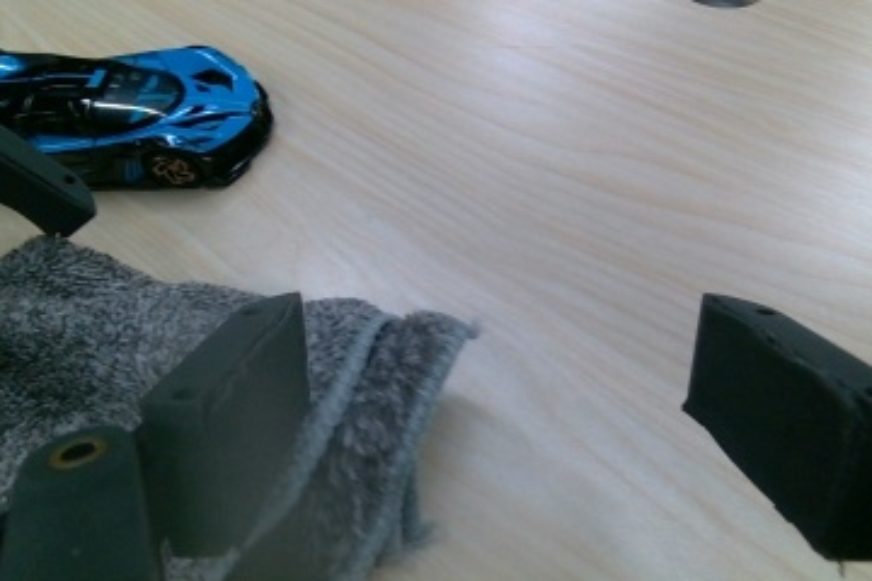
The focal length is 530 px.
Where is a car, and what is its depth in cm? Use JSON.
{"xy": [151, 119], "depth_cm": 21.5}
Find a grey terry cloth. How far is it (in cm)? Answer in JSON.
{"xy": [66, 332], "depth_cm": 12.9}
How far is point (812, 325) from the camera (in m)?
0.18
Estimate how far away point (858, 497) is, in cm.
6.2
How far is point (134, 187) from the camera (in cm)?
22.7
